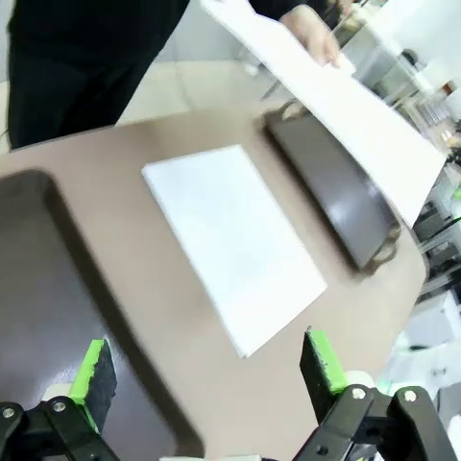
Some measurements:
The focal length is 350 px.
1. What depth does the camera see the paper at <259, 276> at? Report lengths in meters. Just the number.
0.506
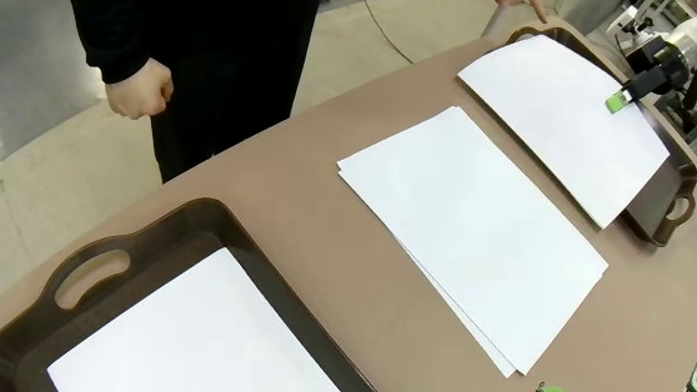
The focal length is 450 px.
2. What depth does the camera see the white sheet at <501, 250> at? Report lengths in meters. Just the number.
0.506
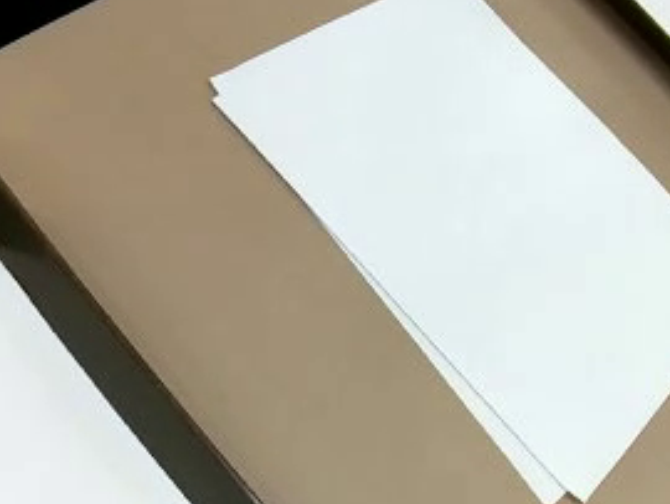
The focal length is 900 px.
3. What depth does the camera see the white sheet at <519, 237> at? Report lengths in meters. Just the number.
0.506
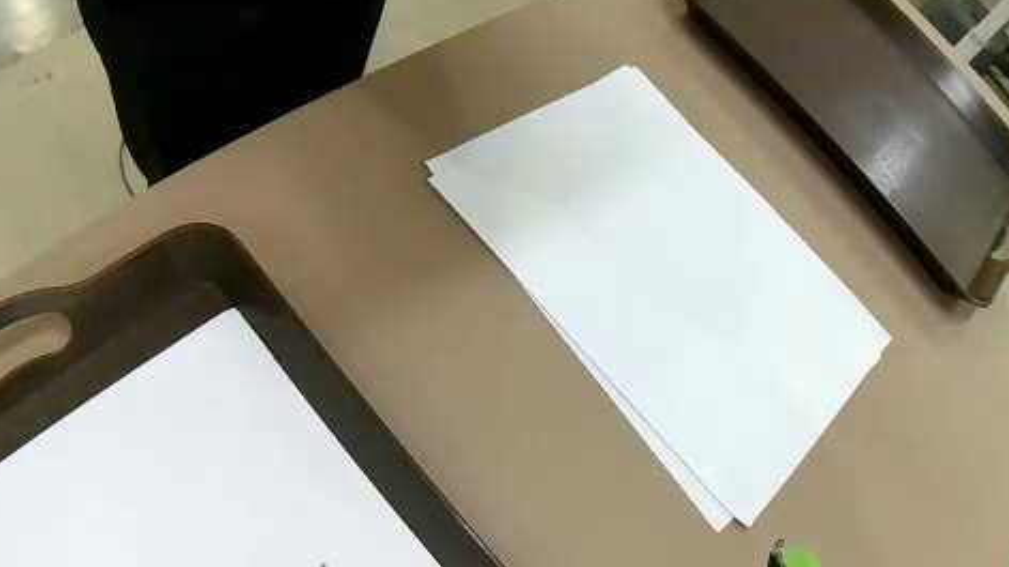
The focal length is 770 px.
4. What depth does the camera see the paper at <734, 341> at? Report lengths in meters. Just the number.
0.502
